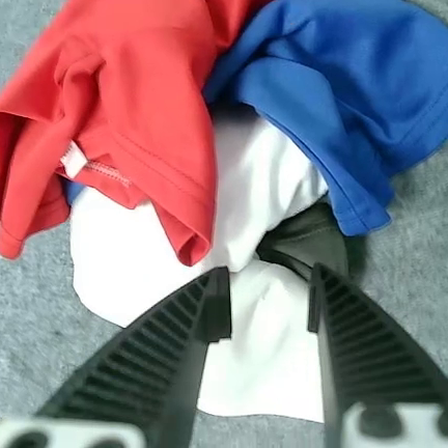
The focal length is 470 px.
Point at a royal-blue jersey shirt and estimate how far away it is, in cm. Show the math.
Position in the image: (363, 85)
Edge pixels: (267, 5), (427, 157)
Span in the image = √((427 - 267)² + (157 - 5)²) = 221 px
True span ≈ 11.5 cm
Depth = focal length × true span / span in the image = 470 × 11.5 / 221 = 24.5 cm
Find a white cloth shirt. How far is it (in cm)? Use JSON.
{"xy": [135, 261], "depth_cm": 24.5}
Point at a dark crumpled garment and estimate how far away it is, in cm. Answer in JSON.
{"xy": [313, 246], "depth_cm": 24.6}
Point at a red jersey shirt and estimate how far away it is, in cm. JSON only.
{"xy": [124, 75], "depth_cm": 20.1}
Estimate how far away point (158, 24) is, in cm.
20.3
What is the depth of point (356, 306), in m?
0.102
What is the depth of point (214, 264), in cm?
23.3
